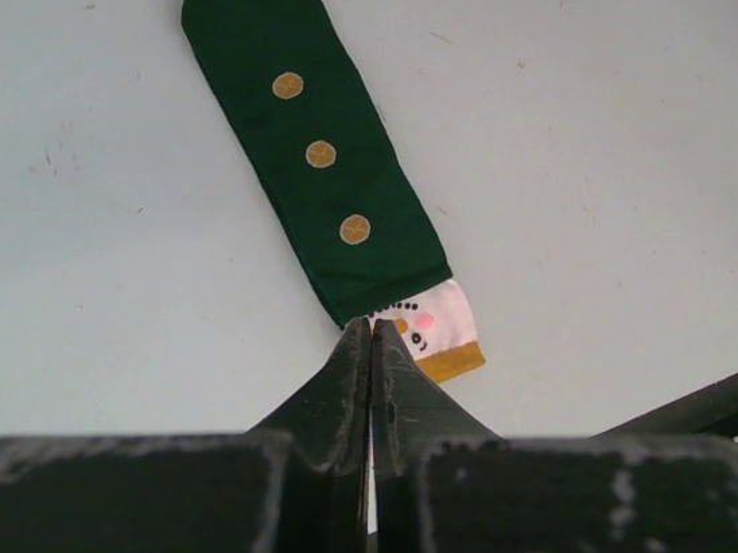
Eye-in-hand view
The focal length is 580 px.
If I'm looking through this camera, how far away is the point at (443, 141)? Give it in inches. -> About 14.3 inches from the camera.
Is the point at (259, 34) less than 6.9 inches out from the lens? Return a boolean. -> False
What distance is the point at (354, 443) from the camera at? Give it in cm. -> 7.6 centimetres.
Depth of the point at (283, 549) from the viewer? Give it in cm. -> The point at (283, 549) sits about 3.7 centimetres away.
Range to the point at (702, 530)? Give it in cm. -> Depth: 3.0 centimetres.
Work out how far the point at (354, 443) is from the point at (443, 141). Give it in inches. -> 12.2 inches
